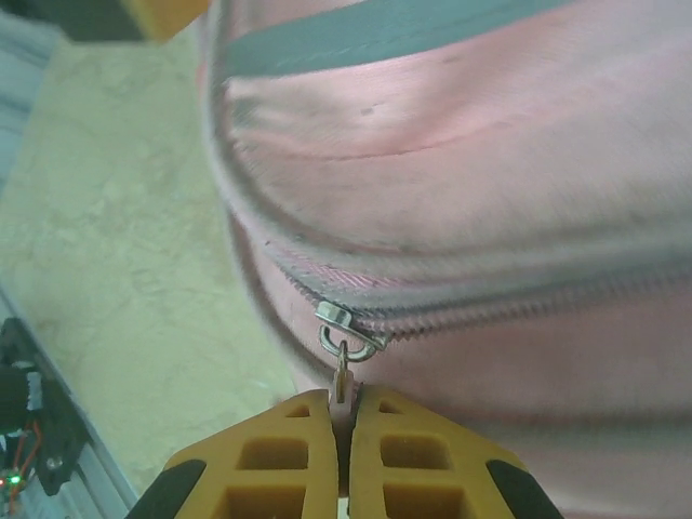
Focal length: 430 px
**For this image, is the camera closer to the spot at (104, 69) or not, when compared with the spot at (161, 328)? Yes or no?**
No

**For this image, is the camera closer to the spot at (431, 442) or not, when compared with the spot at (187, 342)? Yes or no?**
Yes

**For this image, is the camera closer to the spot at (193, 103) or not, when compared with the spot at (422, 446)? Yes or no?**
No

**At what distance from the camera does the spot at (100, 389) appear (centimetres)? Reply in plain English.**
Around 36.9 cm.

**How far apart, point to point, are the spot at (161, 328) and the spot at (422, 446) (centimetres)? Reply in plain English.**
It comes to 30.6 cm.

